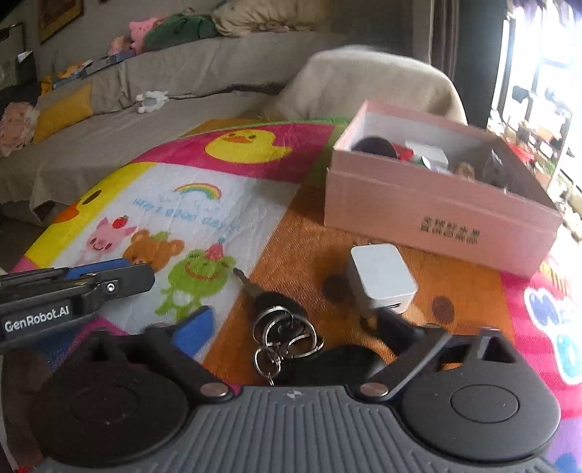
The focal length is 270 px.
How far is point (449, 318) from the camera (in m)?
0.151
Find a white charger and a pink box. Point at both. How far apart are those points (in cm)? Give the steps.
White charger: at (381, 279), depth ≈ 15.2 cm
Pink box: at (403, 202), depth ≈ 17.8 cm
Difference in the image plane ≈ 5.6 cm
Depth difference = 17.8 − 15.2 = 2.6 cm
Straight-line distance = √(difference in the image plane² + depth difference²) = √(5.6² + 2.6²) = 6.2 cm
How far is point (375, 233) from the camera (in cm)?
20.3
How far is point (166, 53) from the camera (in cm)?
88.5
